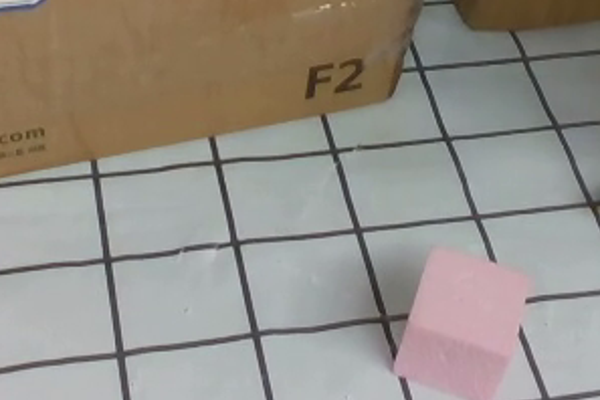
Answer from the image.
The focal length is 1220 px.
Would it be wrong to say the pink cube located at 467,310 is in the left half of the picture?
Yes

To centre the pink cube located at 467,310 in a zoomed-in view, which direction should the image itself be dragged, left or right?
Left

